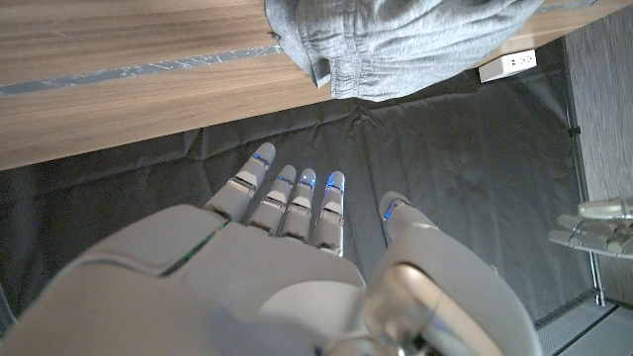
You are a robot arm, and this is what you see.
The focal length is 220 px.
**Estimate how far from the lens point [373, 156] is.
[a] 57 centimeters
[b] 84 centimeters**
a

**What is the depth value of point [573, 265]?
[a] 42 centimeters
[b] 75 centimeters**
b

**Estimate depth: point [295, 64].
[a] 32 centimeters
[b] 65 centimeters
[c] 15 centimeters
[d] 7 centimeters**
a

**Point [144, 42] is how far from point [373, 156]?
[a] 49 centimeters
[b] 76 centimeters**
a

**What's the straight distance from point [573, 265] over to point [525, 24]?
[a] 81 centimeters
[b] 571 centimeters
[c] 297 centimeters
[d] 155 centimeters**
a

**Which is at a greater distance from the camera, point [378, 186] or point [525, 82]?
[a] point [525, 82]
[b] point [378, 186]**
a

